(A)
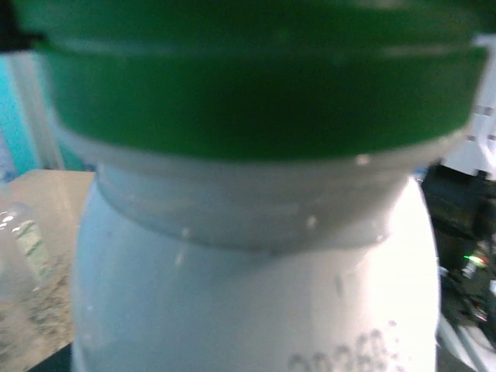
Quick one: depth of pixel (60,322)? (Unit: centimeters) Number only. 32.6
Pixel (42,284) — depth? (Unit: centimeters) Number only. 37.4
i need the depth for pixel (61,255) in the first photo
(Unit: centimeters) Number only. 42.3
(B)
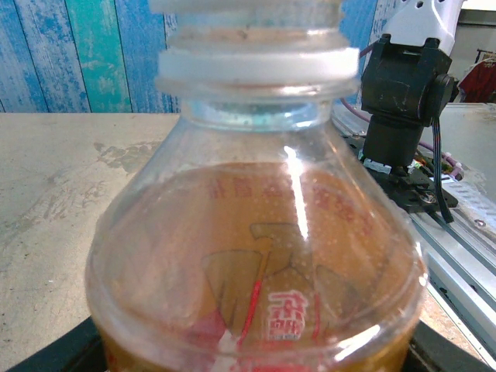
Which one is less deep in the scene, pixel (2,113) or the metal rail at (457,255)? metal rail at (457,255)
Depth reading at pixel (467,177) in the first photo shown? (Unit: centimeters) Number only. 32.8
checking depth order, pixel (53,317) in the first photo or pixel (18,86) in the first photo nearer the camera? pixel (53,317) in the first photo
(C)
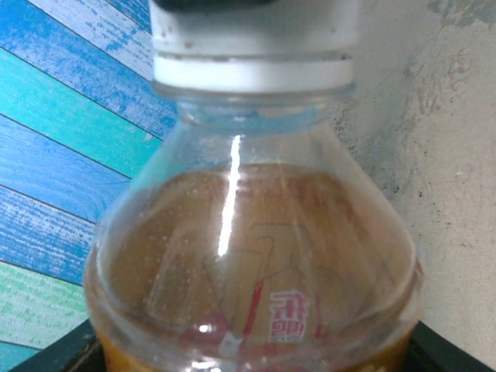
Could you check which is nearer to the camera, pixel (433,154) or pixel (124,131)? pixel (433,154)
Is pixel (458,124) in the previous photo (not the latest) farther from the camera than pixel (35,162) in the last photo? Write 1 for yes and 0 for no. 1
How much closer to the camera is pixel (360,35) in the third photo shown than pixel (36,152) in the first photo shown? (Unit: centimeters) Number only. 21.9
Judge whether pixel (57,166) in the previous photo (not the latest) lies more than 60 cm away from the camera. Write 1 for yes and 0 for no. 0
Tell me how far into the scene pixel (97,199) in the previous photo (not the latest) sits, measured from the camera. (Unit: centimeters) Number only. 31.3
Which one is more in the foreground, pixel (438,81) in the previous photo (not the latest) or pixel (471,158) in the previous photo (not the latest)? pixel (438,81) in the previous photo (not the latest)
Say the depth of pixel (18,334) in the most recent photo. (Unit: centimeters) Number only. 41.9
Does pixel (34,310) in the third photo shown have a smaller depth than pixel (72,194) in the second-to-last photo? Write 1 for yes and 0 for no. 0
